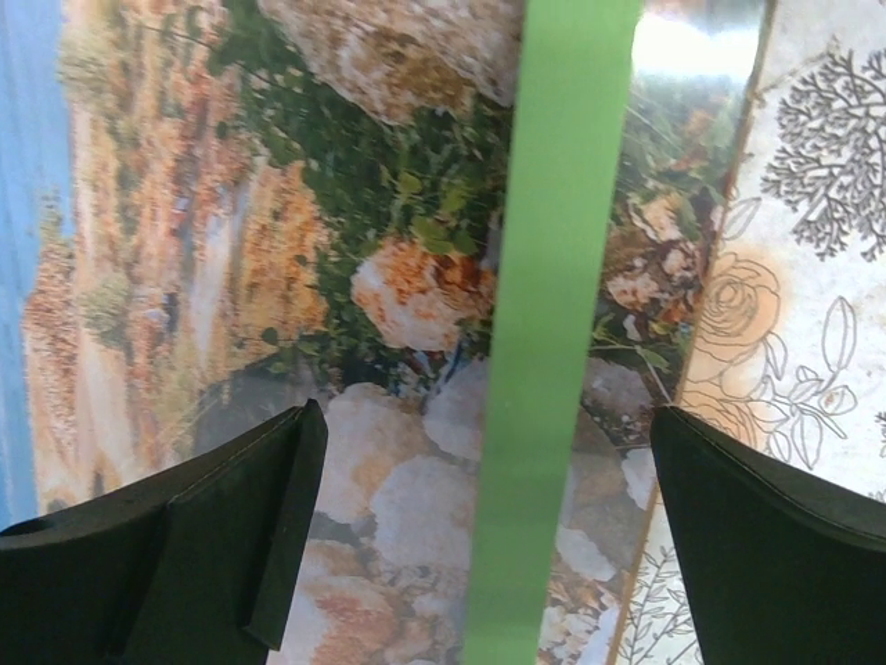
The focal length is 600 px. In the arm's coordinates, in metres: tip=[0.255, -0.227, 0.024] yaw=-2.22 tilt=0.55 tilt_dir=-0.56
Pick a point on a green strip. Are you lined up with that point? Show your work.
Green strip: at (551, 277)
Where the gripper would land: (488, 413)
Offset right in the image ≈ 0.014 m
Offset up in the image ≈ 0.037 m
Image right, in the arm's axes = (cos(yaw), sin(yaw)) = (cos(-2.22), sin(-2.22)) = (-0.605, -0.797)
Image up, in the arm's axes = (-sin(yaw), cos(yaw)) = (0.797, -0.605)
Move = offset right × image right + offset up × image up = 0.014 × (-0.605, -0.797) + 0.037 × (0.797, -0.605) = (0.021, -0.034) m
Goal = tip + move = (0.255, -0.227) + (0.021, -0.034) = (0.276, -0.261) m
Length of the move = √(0.021² + (-0.034)²) = 0.040 m
Lined up (within 0.02 m)? 0.040 ≥ 0.02, so no
